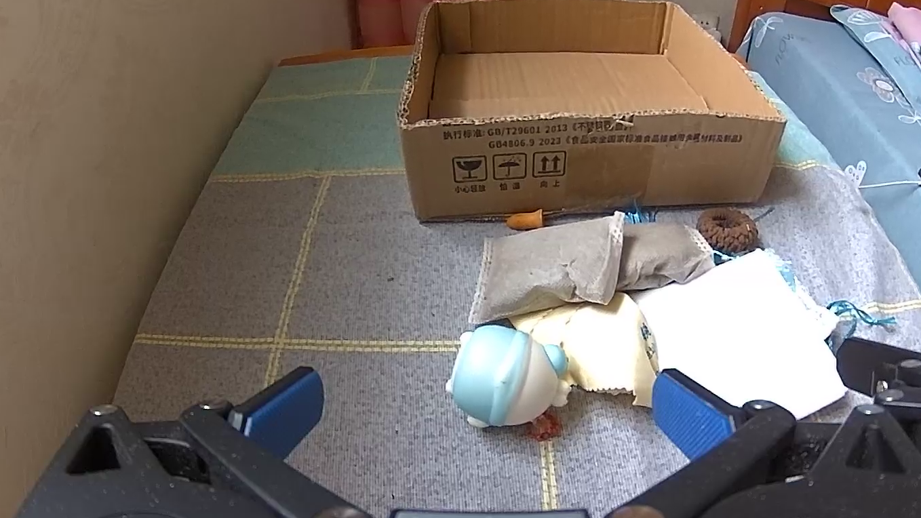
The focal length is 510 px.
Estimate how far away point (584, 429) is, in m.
0.235
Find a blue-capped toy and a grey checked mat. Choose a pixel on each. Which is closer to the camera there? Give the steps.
Blue-capped toy: at (505, 384), depth ~ 20.9 cm
Grey checked mat: at (237, 272), depth ~ 30.8 cm
Comparison: 20.9 < 30.8
Answer: blue-capped toy
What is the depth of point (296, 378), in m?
0.126
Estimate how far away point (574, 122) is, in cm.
28.3
